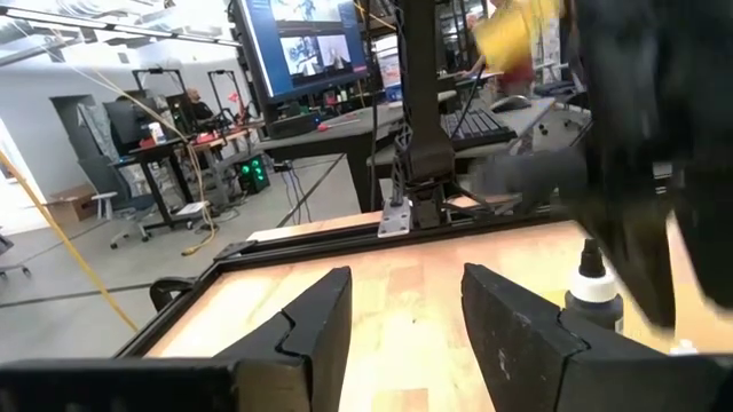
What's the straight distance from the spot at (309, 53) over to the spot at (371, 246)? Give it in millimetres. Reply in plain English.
Measured in 3D, the distance from the spot at (309, 53) to the spot at (371, 246) is 887 millimetres.
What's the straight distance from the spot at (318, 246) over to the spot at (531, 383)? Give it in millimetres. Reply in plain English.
Measured in 3D, the distance from the spot at (318, 246) to the spot at (531, 383) is 561 millimetres.
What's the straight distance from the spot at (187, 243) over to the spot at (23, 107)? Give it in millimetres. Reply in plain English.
Measured in 3D, the distance from the spot at (187, 243) to the spot at (23, 107) is 3254 millimetres.
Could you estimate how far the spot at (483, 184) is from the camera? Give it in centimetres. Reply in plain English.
Relative to the camera, the spot at (483, 184) sits at a depth of 16.8 centimetres.
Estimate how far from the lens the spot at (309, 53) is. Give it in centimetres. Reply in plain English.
From where the picture was taken, the spot at (309, 53) is about 123.2 centimetres away.
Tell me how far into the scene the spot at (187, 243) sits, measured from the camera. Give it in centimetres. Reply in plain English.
The spot at (187, 243) is at a depth of 373.5 centimetres.
